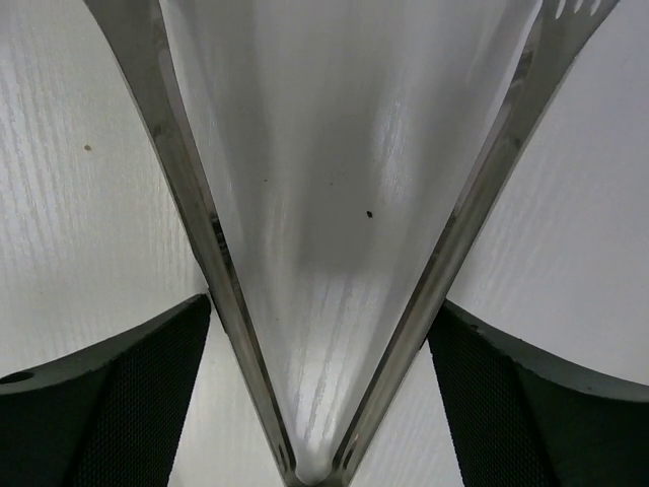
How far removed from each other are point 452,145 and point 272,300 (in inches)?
3.26

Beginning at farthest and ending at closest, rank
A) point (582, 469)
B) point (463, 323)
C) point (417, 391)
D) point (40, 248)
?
1. point (417, 391)
2. point (40, 248)
3. point (463, 323)
4. point (582, 469)

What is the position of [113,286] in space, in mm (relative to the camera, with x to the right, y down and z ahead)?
(-77, 15, 145)

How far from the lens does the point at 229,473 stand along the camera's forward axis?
0.639ft

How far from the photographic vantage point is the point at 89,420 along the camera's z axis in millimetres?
74

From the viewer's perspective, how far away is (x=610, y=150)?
126 mm

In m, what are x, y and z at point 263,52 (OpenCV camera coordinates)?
(-0.017, -0.055, 0.111)

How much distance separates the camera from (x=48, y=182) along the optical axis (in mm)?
126

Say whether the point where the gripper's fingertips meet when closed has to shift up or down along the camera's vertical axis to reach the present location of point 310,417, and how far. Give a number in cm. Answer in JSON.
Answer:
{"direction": "down", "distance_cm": 5.7}

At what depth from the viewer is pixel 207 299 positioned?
14.7 cm

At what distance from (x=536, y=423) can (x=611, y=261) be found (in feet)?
0.33

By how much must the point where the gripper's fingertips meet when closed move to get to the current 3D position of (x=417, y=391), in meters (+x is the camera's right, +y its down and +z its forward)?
(0.044, 0.043, 0.023)

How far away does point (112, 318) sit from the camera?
15.1 cm

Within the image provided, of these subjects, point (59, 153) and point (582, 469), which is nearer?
point (582, 469)

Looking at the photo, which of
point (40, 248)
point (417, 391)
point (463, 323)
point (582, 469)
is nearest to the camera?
point (582, 469)

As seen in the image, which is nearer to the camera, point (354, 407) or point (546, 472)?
point (546, 472)

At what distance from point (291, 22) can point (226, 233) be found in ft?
0.22

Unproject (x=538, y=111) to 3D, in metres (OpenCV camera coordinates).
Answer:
(0.065, -0.041, 0.119)

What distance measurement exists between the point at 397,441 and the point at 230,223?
131mm

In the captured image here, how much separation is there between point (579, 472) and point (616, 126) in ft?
0.35

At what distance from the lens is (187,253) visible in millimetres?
139

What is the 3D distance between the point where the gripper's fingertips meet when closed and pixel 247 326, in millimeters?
28

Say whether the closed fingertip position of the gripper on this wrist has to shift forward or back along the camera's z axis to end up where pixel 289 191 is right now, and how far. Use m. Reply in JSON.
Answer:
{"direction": "back", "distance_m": 0.019}

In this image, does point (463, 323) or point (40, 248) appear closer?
point (463, 323)

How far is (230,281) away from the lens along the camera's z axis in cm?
14.5

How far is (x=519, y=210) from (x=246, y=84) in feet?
0.32

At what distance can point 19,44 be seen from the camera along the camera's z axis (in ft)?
0.36
